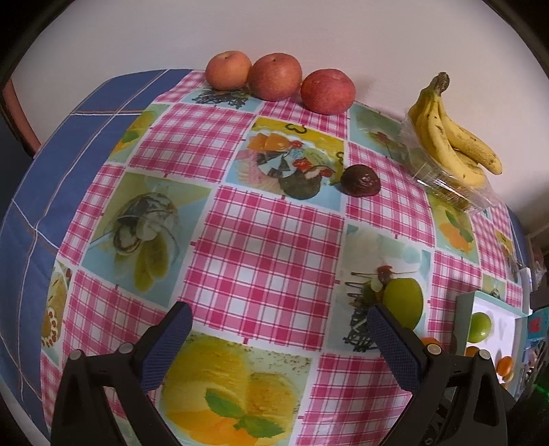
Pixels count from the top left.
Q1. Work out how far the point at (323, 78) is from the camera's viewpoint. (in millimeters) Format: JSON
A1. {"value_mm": 210}

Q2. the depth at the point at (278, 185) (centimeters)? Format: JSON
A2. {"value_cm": 19.4}

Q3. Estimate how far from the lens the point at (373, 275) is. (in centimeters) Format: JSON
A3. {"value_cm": 17.8}

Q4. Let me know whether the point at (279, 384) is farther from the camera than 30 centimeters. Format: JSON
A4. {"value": false}

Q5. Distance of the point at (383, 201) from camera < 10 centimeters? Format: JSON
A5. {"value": false}

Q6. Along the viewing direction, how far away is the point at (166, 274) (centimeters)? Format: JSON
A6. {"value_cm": 15.4}

